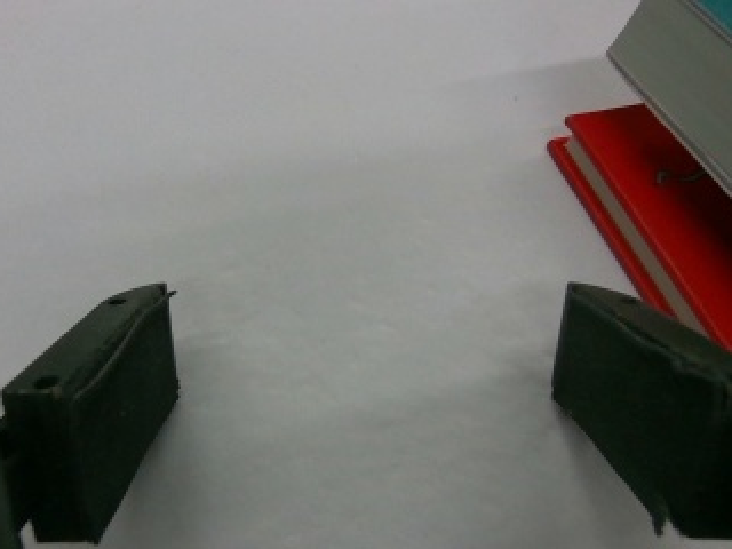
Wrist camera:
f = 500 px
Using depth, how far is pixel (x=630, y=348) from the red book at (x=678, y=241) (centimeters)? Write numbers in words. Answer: five centimetres
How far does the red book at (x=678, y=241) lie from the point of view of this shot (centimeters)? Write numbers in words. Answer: eleven centimetres
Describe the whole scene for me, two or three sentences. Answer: Two dark gripper fingers reach in from the left and right over a plain whitish surface. At the right edge there's a red hardcover book with another thick, book-like item above it, grey on the side with a bit of teal on top. The middle of the surface is empty.
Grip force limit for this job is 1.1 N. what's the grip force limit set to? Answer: 1.1 N
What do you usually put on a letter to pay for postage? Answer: A stamp
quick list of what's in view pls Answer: Two dark gripper fingers, a red book, a grey and teal book-like item, and a whitish surface.
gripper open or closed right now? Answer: It's open, with a wide gap between the fingers.
